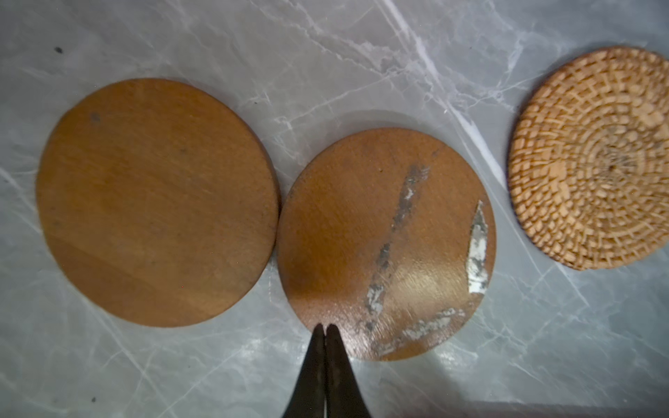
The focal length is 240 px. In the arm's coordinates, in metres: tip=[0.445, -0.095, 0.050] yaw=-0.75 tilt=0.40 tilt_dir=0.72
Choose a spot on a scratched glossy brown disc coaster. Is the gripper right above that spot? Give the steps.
Scratched glossy brown disc coaster: pixel (384, 243)
Where the gripper would land: (322, 309)
Gap right in the picture ≈ 0.031 m
Gap up in the picture ≈ 0.031 m
Picture right, in the arm's axes = (cos(yaw), sin(yaw)) = (cos(-0.75), sin(-0.75)) = (0.732, -0.682)
Picture up, in the arm's axes = (-sin(yaw), cos(yaw)) = (0.682, 0.732)
Move = gap right * picture right + gap up * picture up = 0.031 * (0.732, -0.682) + 0.031 * (0.682, 0.732) = (0.044, 0.002) m
Goal = tip + move = (0.445, -0.095) + (0.044, 0.002) = (0.489, -0.093) m
Length of the move = sqrt(0.044^2 + 0.002^2) = 0.044 m
Lined up (within 0.02 m)? 0.044 >= 0.02, so no
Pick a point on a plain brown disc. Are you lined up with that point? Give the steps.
Plain brown disc: pixel (156, 203)
Where the gripper would land: (322, 309)
Gap right in the picture ≈ -0.077 m
Gap up in the picture ≈ 0.051 m
Picture right, in the arm's axes = (cos(yaw), sin(yaw)) = (cos(-0.75), sin(-0.75)) = (0.732, -0.682)
Picture up, in the arm's axes = (-sin(yaw), cos(yaw)) = (0.682, 0.732)
Move = gap right * picture right + gap up * picture up = -0.077 * (0.732, -0.682) + 0.051 * (0.682, 0.732) = (-0.022, 0.090) m
Goal = tip + move = (0.445, -0.095) + (-0.022, 0.090) = (0.423, -0.005) m
Length of the move = sqrt((-0.022)^2 + 0.090^2) = 0.093 m
Lined up (within 0.02 m)? 0.093 >= 0.02, so no
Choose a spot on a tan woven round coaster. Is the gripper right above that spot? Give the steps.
Tan woven round coaster: pixel (593, 160)
Where the gripper would land: (322, 309)
Gap right in the picture ≈ 0.140 m
Gap up in the picture ≈ 0.069 m
Picture right, in the arm's axes = (cos(yaw), sin(yaw)) = (cos(-0.75), sin(-0.75)) = (0.732, -0.682)
Picture up, in the arm's axes = (-sin(yaw), cos(yaw)) = (0.682, 0.732)
Move = gap right * picture right + gap up * picture up = 0.140 * (0.732, -0.682) + 0.069 * (0.682, 0.732) = (0.150, -0.045) m
Goal = tip + move = (0.445, -0.095) + (0.150, -0.045) = (0.595, -0.140) m
Length of the move = sqrt(0.150^2 + (-0.045)^2) = 0.157 m
Lined up (within 0.02 m)? 0.157 >= 0.02, so no
